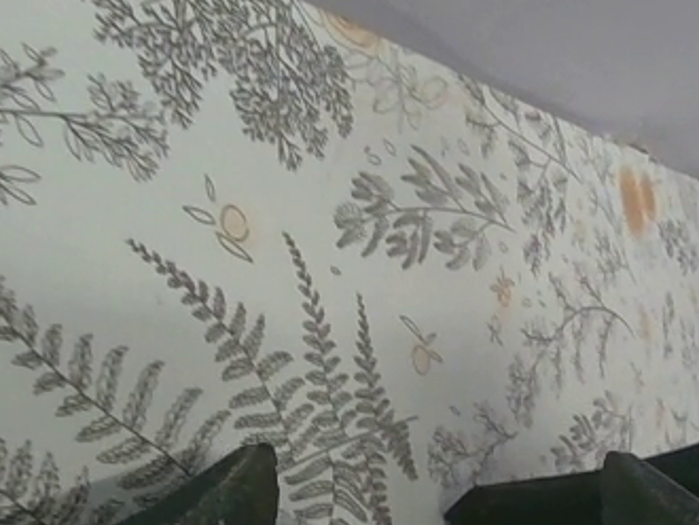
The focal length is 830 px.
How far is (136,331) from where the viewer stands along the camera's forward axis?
0.15 metres

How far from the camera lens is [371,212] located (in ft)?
0.71

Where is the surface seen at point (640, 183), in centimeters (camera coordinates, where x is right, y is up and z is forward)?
(16.3, 4.5, 45.8)

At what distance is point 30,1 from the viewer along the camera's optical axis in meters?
0.14

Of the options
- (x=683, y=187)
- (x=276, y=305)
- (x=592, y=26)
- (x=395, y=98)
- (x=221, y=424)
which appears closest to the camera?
(x=221, y=424)

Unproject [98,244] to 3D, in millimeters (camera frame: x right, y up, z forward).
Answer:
(-41, 3, 144)

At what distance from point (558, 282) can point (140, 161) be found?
204mm

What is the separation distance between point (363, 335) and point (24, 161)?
0.299 ft

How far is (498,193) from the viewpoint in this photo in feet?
0.95

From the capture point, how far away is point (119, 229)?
5.83 inches

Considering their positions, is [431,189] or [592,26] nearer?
[431,189]

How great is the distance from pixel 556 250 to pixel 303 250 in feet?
0.54

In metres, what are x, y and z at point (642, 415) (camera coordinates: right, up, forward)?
(0.143, -0.074, 0.387)

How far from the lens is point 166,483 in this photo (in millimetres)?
144

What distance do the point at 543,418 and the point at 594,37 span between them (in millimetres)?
137

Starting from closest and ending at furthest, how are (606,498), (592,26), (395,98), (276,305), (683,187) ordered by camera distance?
(606,498) < (276,305) < (395,98) < (592,26) < (683,187)

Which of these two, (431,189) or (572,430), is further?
(572,430)

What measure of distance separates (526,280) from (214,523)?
20.3cm

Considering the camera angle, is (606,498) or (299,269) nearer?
(606,498)

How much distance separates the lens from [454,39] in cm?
27.6

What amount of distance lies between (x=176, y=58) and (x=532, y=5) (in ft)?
0.44

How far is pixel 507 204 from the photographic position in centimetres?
29.3

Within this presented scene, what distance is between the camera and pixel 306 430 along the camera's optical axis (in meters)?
0.18
